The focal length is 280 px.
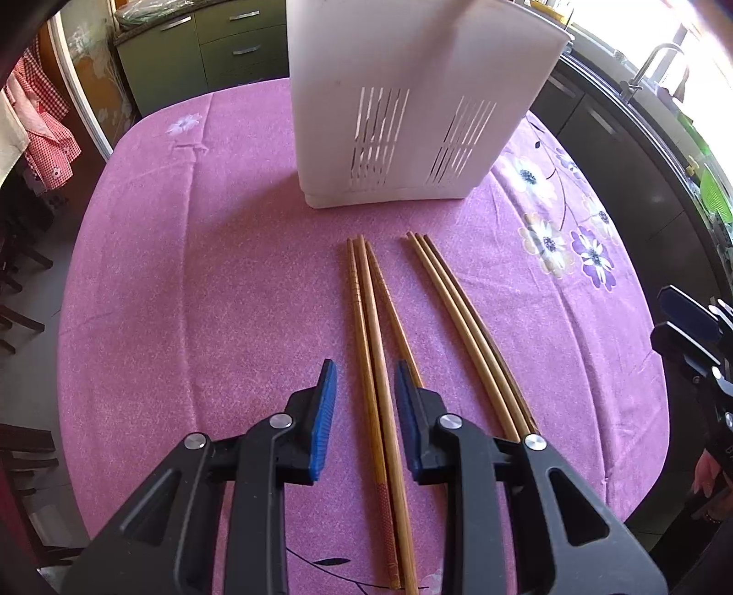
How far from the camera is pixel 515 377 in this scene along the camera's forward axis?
0.16m

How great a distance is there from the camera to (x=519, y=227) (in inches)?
8.04

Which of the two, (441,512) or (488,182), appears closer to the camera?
(441,512)

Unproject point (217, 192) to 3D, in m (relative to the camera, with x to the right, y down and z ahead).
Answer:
(-0.112, -0.083, 0.185)

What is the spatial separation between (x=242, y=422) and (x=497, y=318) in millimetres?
168

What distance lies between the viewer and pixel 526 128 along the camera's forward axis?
27.9 cm

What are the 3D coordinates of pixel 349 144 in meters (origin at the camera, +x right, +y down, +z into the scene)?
(-0.007, -0.083, 0.134)

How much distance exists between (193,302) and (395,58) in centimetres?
17.1

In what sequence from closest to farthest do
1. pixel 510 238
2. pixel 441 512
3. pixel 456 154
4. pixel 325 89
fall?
1. pixel 325 89
2. pixel 441 512
3. pixel 456 154
4. pixel 510 238

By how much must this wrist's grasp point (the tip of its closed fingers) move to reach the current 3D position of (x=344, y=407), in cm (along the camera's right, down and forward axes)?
(-1.0, 2.2, 1.2)

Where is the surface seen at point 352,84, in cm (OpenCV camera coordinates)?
(-0.5, -9.5, 9.7)

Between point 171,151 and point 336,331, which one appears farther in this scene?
point 171,151

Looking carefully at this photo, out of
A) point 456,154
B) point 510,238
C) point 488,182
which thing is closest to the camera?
point 456,154

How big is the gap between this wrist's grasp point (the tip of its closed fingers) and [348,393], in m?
0.02

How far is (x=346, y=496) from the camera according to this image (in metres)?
0.12

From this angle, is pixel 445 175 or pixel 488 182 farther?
pixel 488 182

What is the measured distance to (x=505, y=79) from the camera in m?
0.10

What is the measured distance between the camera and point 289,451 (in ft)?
0.22

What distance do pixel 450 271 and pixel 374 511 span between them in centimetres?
15.3

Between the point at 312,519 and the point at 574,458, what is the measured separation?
185 millimetres

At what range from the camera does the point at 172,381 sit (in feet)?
0.44

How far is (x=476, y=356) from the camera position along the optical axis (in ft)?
0.51

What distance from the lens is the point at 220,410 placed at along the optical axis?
0.435 ft

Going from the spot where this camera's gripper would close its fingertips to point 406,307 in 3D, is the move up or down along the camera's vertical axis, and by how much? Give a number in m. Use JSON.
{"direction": "up", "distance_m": 0.030}

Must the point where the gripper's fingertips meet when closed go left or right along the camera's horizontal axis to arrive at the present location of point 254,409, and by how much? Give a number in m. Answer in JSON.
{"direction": "left", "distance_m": 0.058}

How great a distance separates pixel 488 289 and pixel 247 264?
0.520 ft

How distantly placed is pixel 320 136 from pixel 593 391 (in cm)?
25.8
